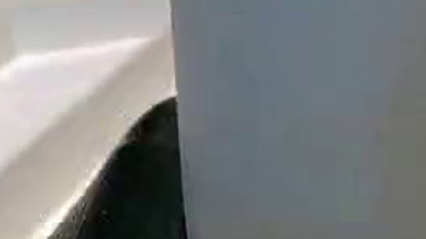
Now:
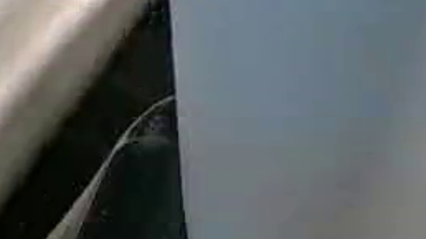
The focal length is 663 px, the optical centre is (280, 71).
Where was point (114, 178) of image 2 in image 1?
on the gripper
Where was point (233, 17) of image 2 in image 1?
moved
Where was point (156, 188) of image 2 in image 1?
on the gripper
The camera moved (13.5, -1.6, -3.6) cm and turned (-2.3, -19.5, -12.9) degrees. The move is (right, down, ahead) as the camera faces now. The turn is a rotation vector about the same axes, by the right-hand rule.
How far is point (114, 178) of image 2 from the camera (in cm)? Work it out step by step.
Match in image 1: it moves with the camera, so can't triangulate
Depth by eye ≈ 7.2 cm
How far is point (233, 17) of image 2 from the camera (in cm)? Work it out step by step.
Match in image 1: it moved, so can't triangulate
Depth by eye ≈ 5.3 cm
